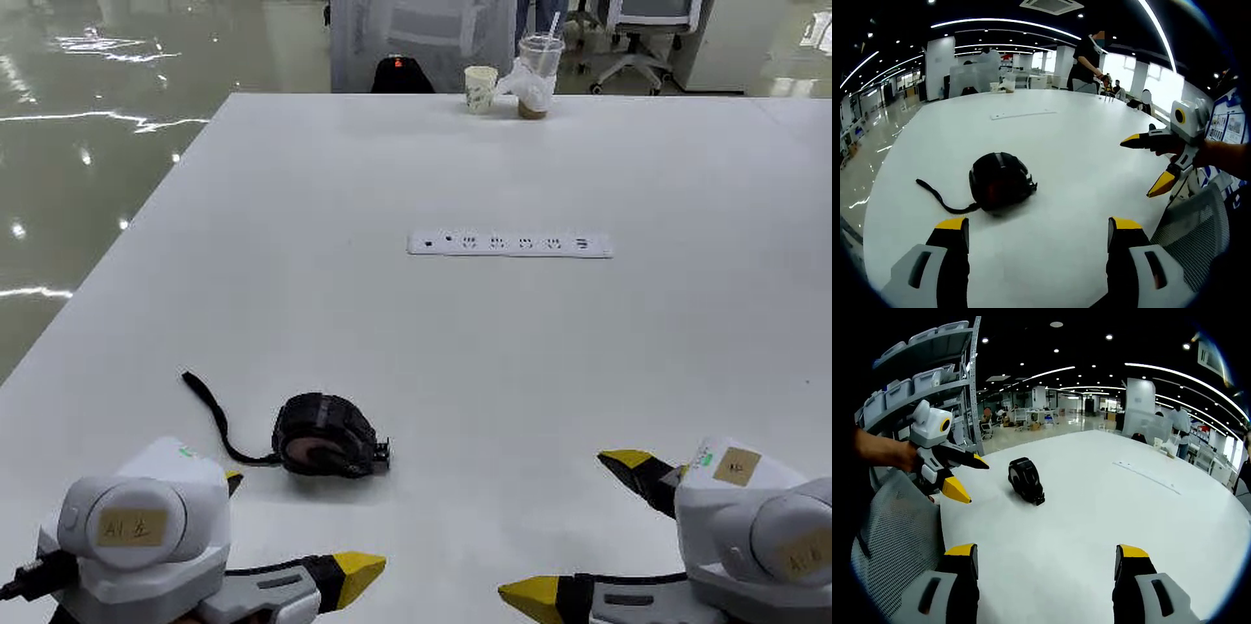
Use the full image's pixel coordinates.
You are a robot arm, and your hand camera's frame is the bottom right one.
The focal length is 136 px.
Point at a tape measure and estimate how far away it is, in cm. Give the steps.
Location: (1025, 480)
Edge pixels: (1017, 459), (1032, 503)
Apparent size = √((1032 - 1017)² + (503 - 459)²) = 46 px
True size ≈ 10.3 cm
Distance from the camera = focal length × true size / apparent size = 136 × 10.3 / 46 = 30.5 cm
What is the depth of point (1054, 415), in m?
4.912
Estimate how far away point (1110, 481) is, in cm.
37.1
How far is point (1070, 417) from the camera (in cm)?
502.6
